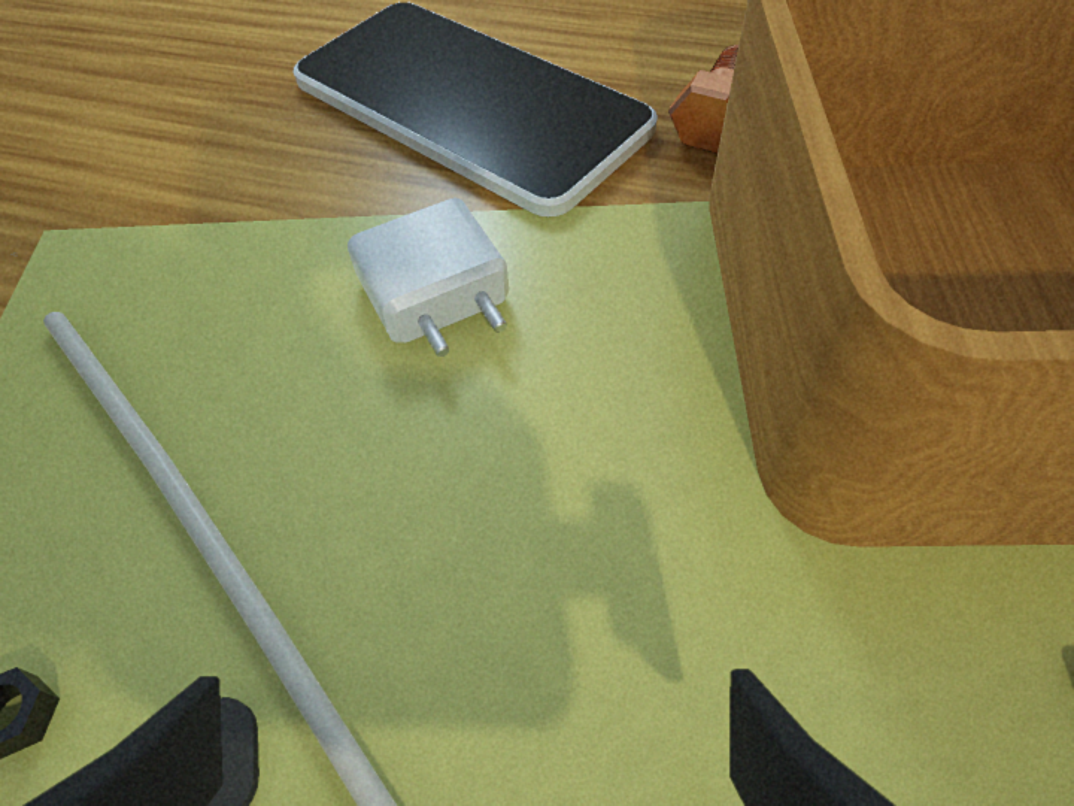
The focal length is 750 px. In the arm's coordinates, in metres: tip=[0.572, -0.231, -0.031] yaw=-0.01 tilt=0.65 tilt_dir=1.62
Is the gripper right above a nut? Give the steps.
Nut: at (30, 714)
Going straight down, the gripper lands at: (492, 759)
Gap right in the image ~ -0.104 m
Gap up in the image ~ 0.011 m
Image right, in the arm's axes = (cos(yaw), sin(yaw)) = (cos(-0.01), sin(-0.01)) = (1.000, -0.010)
Image up, in the arm's axes = (-sin(yaw), cos(yaw)) = (0.010, 1.000)
Move = gap right * image right + gap up * image up = -0.104 * (1.000, -0.010) + 0.011 * (0.010, 1.000) = (-0.104, 0.012) m
Target = tip + move = (0.572, -0.231) + (-0.104, 0.012) = (0.468, -0.219) m
Distance to move = sqrt((-0.104)**2 + 0.012**2) = 0.105 m
Lined up (within 0.02 m)? 0.105 >= 0.02, so no
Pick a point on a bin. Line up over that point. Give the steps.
Bin: at (944, 233)
Going straight down, the gripper lands at: (492, 759)
Gap right in the image ~ 0.148 m
Gap up in the image ~ 0.156 m
Image right, in the arm's axes = (cos(yaw), sin(yaw)) = (cos(-0.01), sin(-0.01)) = (1.000, -0.010)
Image up, in the arm's axes = (-sin(yaw), cos(yaw)) = (0.010, 1.000)
Move = gap right * image right + gap up * image up = 0.148 * (1.000, -0.010) + 0.156 * (0.010, 1.000) = (0.150, 0.155) m
Target = tip + move = (0.572, -0.231) + (0.150, 0.155) = (0.722, -0.076) m
Distance to move = sqrt(0.150**2 + 0.155**2) = 0.216 m
Lined up before moving (within 0.02 m)? 0.216 >= 0.02, so no
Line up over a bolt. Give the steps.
Bolt: at (704, 103)
Going straight down, the gripper lands at: (492, 759)
Gap right in the image ~ 0.074 m
Gap up in the image ~ 0.210 m
Image right, in the arm's axes = (cos(yaw), sin(yaw)) = (cos(-0.01), sin(-0.01)) = (1.000, -0.010)
Image up, in the arm's axes = (-sin(yaw), cos(yaw)) = (0.010, 1.000)
Move = gap right * image right + gap up * image up = 0.074 * (1.000, -0.010) + 0.210 * (0.010, 1.000) = (0.076, 0.209) m
Target = tip + move = (0.572, -0.231) + (0.076, 0.209) = (0.648, -0.022) m
Distance to move = sqrt(0.076**2 + 0.209**2) = 0.222 m
Lined up before moving (within 0.02 m)? 0.222 >= 0.02, so no
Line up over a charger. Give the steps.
Charger: at (430, 272)
Going straight down, the gripper lands at: (492, 759)
Gap right in the image ~ -0.019 m
Gap up in the image ~ 0.132 m
Image right, in the arm's axes = (cos(yaw), sin(yaw)) = (cos(-0.01), sin(-0.01)) = (1.000, -0.010)
Image up, in the arm's axes = (-sin(yaw), cos(yaw)) = (0.010, 1.000)
Move = gap right * image right + gap up * image up = -0.019 * (1.000, -0.010) + 0.132 * (0.010, 1.000) = (-0.018, 0.132) m
Target = tip + move = (0.572, -0.231) + (-0.018, 0.132) = (0.554, -0.099) m
Distance to move = sqrt((-0.018)**2 + 0.132**2) = 0.133 m
Lined up before moving (within 0.02 m)? 0.133 >= 0.02, so no
